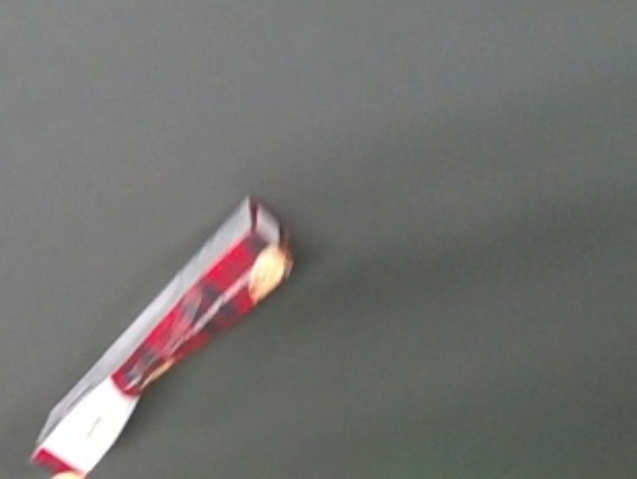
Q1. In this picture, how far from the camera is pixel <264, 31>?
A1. 52.1 cm

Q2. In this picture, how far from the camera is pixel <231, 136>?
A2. 54.0 cm

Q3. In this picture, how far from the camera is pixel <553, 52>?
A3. 55.4 cm

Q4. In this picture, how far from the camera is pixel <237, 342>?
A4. 59.1 cm

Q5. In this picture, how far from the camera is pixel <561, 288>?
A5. 61.4 cm

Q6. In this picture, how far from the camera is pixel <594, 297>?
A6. 62.1 cm

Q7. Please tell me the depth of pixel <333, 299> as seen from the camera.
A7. 59.1 cm

